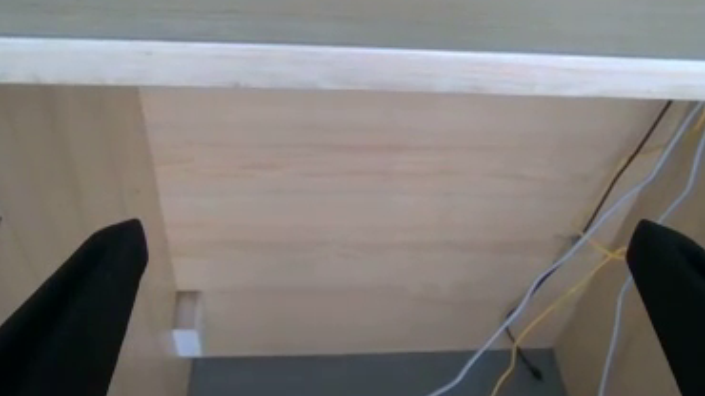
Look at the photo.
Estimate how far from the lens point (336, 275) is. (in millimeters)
1177 millimeters.
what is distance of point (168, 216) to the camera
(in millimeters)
1030 millimeters.
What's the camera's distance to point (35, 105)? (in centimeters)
52.2 centimeters.
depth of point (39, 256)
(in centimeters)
51.3 centimeters.
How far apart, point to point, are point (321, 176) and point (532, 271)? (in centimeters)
49.1 centimeters.
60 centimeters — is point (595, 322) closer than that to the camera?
No.
